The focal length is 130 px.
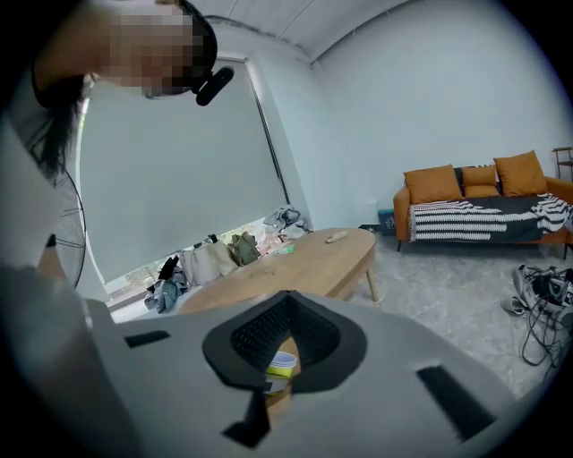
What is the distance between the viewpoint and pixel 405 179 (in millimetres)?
1119

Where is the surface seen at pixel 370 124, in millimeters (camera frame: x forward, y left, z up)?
(1270, -1000, 1226)

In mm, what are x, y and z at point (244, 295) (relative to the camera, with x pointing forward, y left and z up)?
(445, 158, -259)

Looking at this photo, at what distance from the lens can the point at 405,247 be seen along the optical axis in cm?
107.2

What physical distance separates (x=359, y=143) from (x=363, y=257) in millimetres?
1670

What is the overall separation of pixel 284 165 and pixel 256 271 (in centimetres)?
101.7

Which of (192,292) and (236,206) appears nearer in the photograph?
(192,292)

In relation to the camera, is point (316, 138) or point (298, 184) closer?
point (298, 184)

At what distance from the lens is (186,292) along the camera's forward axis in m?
0.673

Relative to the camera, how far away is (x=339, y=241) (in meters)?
0.659

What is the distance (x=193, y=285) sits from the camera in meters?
0.729

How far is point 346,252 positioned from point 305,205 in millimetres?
733

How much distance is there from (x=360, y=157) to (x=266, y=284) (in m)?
1.844

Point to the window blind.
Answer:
(180, 171)

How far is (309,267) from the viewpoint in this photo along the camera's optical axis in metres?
0.521

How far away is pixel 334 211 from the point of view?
1.422 m

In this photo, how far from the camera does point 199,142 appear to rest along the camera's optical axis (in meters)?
0.874

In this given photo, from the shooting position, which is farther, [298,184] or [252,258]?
[298,184]
